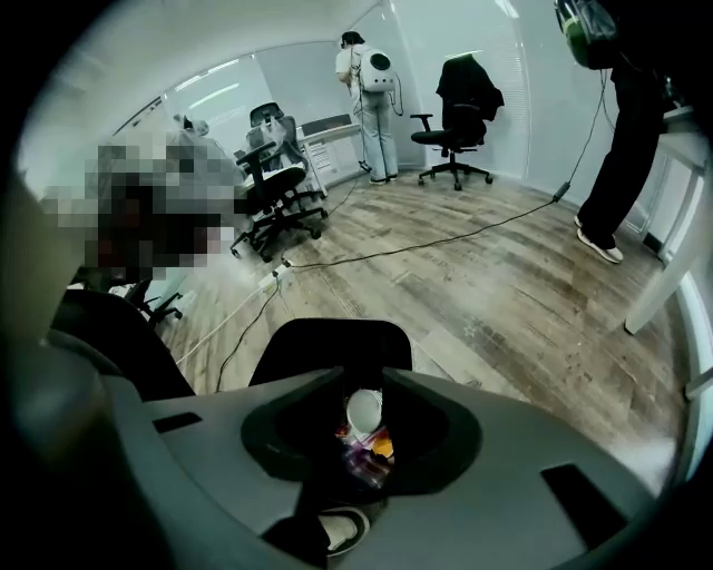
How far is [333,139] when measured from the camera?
1818 mm

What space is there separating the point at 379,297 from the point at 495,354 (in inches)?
16.12

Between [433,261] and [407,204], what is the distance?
0.710m

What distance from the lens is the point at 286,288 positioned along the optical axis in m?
0.798

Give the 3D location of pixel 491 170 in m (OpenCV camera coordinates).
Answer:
(1.329, -1.196, 1.235)

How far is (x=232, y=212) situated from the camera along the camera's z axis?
0.860m

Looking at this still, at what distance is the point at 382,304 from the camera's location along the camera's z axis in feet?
1.923

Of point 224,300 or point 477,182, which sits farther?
point 477,182

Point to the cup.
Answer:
(363, 409)

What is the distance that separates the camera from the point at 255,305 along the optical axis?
0.774m

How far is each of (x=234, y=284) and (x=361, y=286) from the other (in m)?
0.955

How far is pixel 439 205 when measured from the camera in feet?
3.367

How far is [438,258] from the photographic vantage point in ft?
2.204

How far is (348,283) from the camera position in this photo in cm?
70.9

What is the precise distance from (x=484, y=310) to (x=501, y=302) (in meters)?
0.076

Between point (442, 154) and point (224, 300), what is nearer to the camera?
point (224, 300)

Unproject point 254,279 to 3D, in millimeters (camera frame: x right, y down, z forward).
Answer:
(-678, -55, 970)
